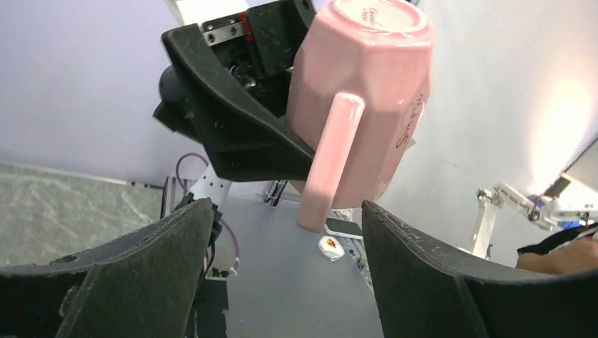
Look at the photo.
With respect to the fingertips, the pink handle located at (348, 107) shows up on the right side of the frame.
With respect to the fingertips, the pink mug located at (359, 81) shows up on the right side of the frame.
